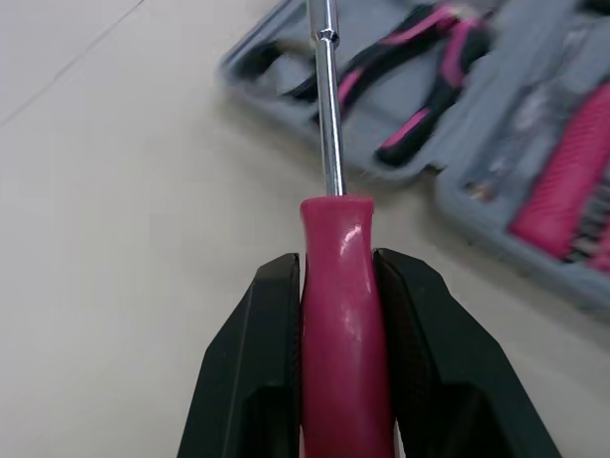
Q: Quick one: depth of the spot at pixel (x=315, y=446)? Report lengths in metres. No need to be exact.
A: 0.07 metres
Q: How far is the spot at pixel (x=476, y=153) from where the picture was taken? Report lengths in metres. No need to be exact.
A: 0.17 metres
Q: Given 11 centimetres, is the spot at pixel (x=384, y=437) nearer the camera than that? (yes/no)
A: yes
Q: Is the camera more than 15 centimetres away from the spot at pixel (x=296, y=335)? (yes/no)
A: no
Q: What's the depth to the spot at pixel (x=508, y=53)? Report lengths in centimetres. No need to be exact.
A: 19 centimetres
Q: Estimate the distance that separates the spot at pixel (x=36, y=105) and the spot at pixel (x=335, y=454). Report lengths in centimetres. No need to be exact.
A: 26 centimetres
